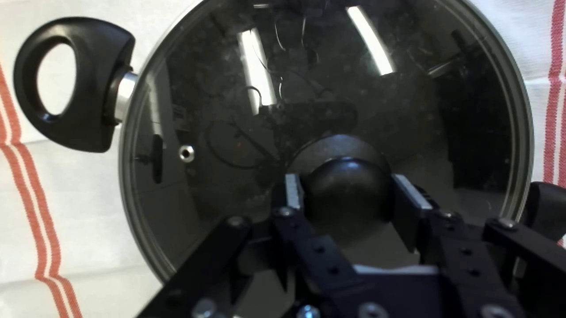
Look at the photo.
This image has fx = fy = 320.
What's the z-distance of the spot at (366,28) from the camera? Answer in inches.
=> 7.5in
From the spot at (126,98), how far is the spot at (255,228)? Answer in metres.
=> 0.140m
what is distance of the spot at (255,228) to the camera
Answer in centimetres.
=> 12.1cm
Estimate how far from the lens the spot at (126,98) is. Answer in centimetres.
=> 20.6cm
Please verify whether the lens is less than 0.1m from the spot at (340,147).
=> No
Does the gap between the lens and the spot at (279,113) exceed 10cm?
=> Yes
